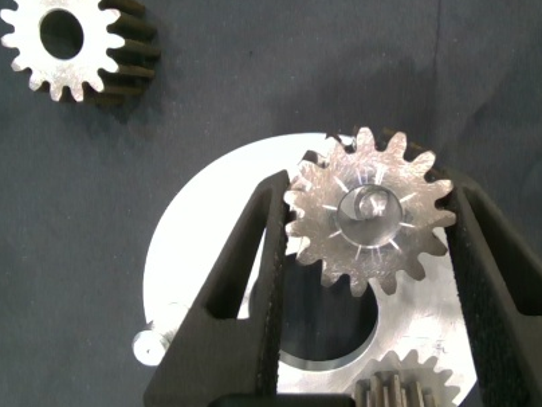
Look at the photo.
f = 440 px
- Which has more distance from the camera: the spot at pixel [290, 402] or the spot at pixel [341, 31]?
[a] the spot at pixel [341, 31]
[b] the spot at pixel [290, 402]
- a
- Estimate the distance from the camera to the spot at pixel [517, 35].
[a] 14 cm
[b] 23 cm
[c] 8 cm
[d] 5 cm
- a
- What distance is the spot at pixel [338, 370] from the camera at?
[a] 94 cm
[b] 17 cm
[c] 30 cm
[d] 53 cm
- b
